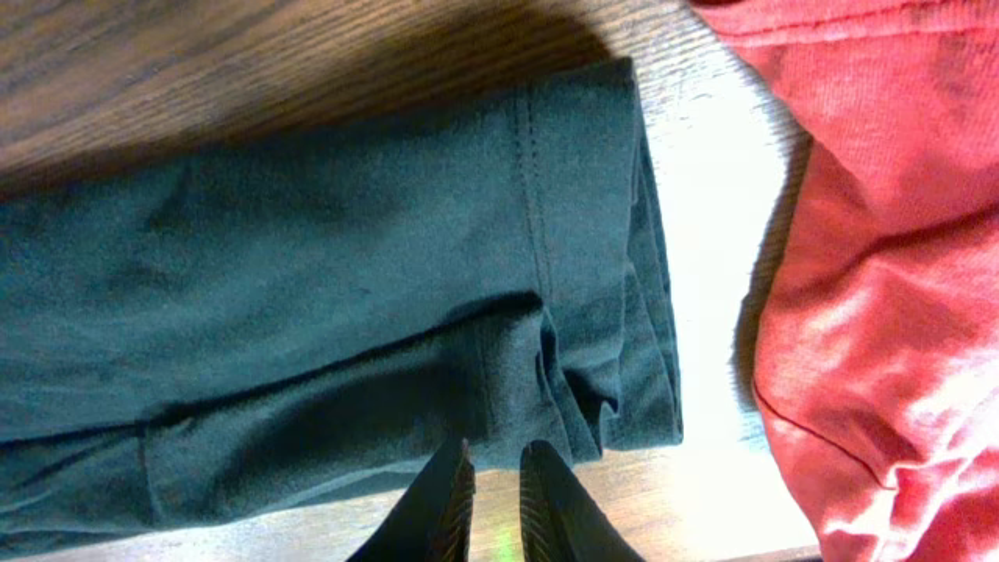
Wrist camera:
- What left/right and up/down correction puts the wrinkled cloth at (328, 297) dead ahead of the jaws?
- left by 4.9 cm and up by 0.5 cm
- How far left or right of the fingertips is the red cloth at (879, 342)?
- right by 10.6 cm
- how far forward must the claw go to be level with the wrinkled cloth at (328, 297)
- 5.9 cm
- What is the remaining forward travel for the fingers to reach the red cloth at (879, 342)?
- 4.7 cm
